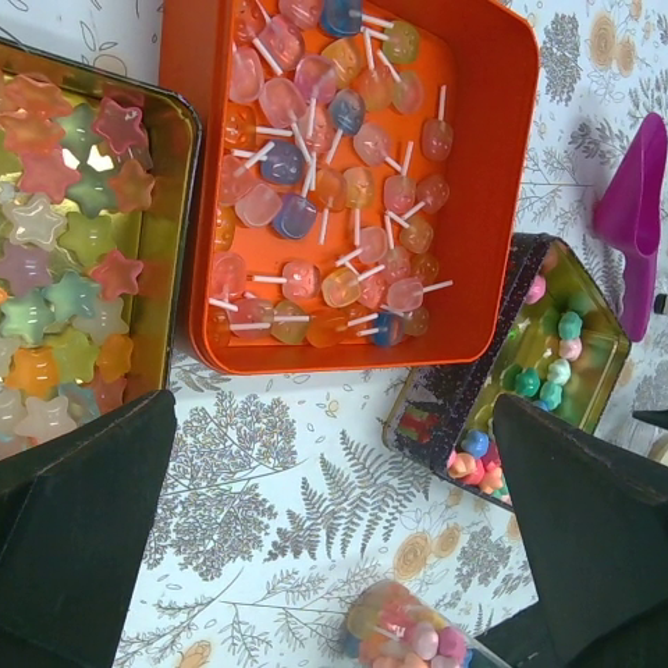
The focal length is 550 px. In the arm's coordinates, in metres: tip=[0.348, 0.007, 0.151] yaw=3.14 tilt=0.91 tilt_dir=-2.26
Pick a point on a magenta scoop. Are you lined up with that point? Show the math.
Magenta scoop: pixel (625, 216)
Where the gripper would land, going straight down: (207, 352)
Gap right in the picture ≈ 0.368 m
Gap up in the picture ≈ 0.052 m
Picture right, in the arm's axes = (cos(yaw), sin(yaw)) = (cos(3.14), sin(3.14)) = (-1.000, 0.002)
Picture up, in the arm's axes = (-sin(yaw), cos(yaw)) = (-0.002, -1.000)
Move = gap right * picture right + gap up * picture up = 0.368 * (-1.000, 0.002) + 0.052 * (-0.002, -1.000) = (-0.368, -0.051) m
Goal = tip + move = (0.348, 0.007) + (-0.368, -0.051) = (-0.020, -0.044) m
Distance to move = sqrt((-0.368)^2 + (-0.051)^2) = 0.372 m
Lined up (within 0.02 m)? 0.372 >= 0.02, so no
